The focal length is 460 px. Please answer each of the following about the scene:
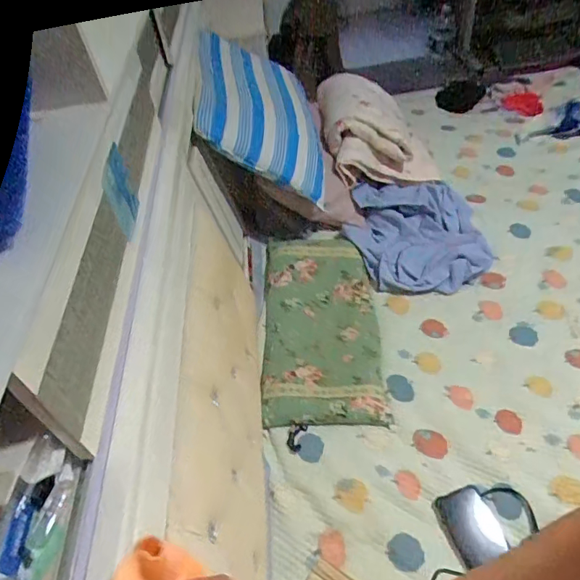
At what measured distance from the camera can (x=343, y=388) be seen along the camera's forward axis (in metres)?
0.943

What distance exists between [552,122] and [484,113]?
0.238 metres

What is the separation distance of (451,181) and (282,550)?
3.800 feet

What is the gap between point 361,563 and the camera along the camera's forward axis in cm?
74.5

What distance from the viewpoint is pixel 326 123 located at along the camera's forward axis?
1291 mm

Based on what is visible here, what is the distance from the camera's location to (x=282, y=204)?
117.9cm

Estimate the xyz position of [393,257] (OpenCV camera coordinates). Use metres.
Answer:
(0.263, -0.084, 1.182)

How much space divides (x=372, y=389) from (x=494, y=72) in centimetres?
196.1

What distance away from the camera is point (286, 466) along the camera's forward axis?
0.858m

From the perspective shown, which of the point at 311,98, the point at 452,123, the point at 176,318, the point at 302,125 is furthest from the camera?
the point at 452,123

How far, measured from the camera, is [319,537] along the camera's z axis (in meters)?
0.778

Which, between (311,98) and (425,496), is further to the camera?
(311,98)

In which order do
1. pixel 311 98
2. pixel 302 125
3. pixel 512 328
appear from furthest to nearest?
pixel 311 98
pixel 302 125
pixel 512 328

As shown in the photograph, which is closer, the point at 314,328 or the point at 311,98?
the point at 314,328

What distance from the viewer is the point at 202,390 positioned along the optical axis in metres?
0.647

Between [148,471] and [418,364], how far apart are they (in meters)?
0.672

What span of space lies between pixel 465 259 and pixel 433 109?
938mm

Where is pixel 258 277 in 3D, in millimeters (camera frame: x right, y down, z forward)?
(-81, -33, 1194)

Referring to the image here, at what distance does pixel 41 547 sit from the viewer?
398 millimetres

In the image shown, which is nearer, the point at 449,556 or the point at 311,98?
the point at 449,556

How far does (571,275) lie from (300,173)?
0.706 m

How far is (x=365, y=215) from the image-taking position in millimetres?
1267

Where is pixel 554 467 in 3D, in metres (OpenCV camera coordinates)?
(0.470, 0.315, 0.825)
